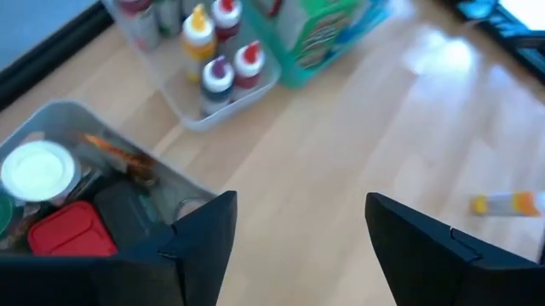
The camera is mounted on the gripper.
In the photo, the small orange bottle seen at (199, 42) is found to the left of the gripper.
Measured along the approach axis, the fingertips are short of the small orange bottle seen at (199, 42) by 0.203 meters.
